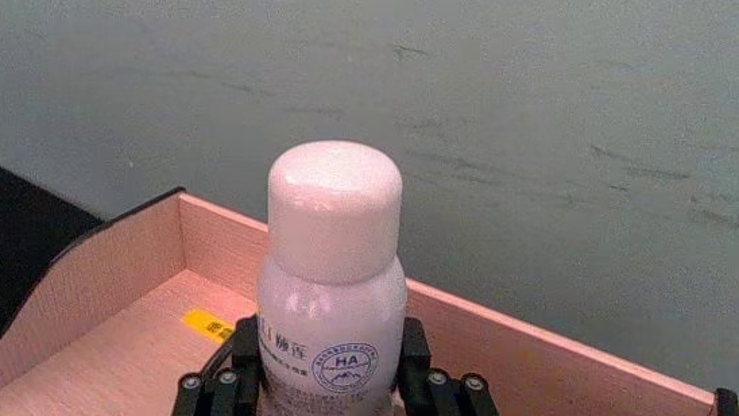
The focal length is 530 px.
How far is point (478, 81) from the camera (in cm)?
27.5
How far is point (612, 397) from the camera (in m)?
0.200
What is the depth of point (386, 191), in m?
0.118
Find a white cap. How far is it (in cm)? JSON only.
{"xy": [332, 189], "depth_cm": 11.5}
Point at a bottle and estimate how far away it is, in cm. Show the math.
Location: (332, 284)
Edge pixels: (258, 297), (405, 297)
Span in pixels = 405 - 258 = 147 px
True span ~ 3.7 cm
Distance = focal length * true span / span in pixels = 530 * 3.7 / 147 = 13.3 cm
